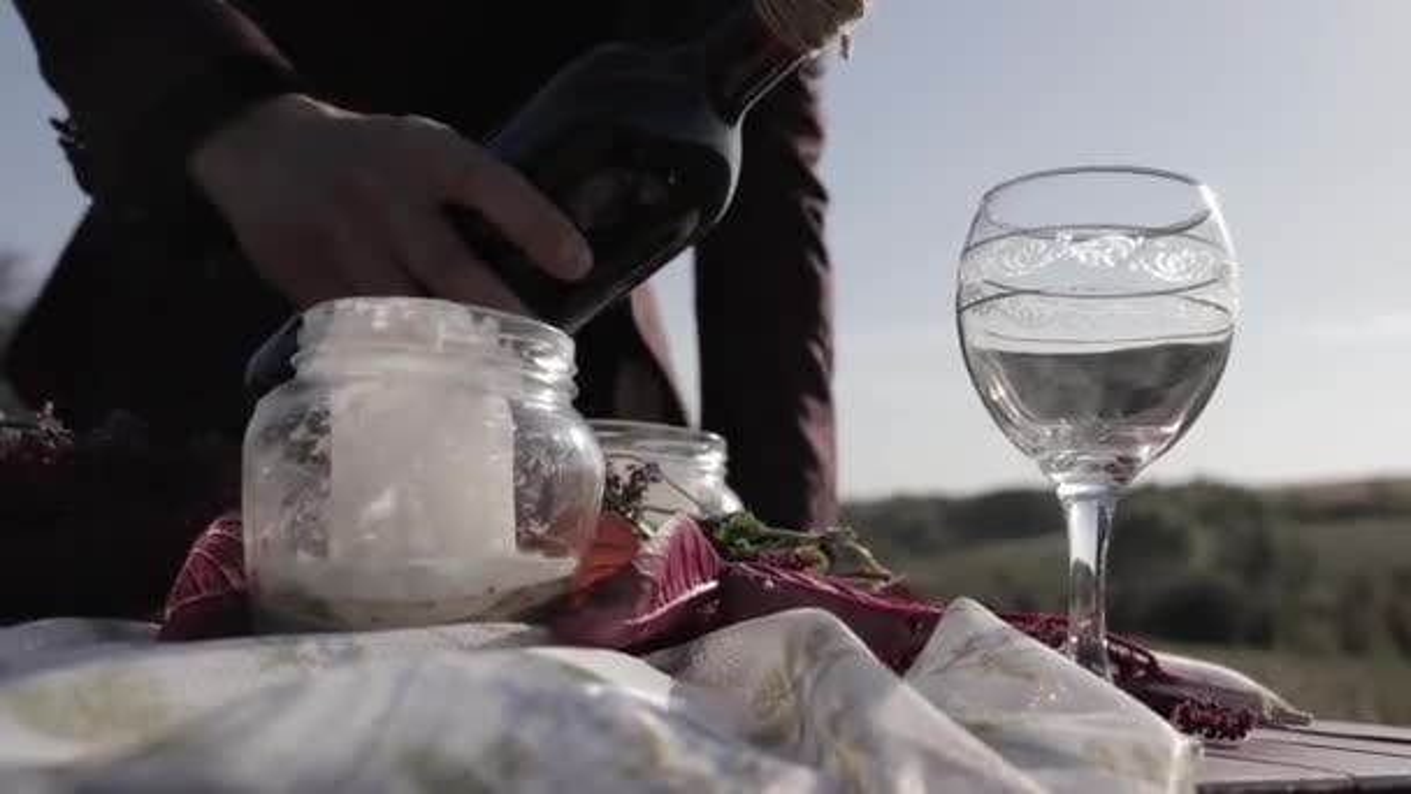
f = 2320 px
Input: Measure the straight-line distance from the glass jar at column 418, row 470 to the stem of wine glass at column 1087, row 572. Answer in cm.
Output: 21.7 cm
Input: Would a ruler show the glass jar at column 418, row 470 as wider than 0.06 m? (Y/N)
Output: Y
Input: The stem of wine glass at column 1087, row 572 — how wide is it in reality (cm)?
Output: 1.1 cm
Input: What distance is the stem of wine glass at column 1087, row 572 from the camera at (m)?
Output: 0.699 m
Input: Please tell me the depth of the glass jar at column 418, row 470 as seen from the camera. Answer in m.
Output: 0.598 m
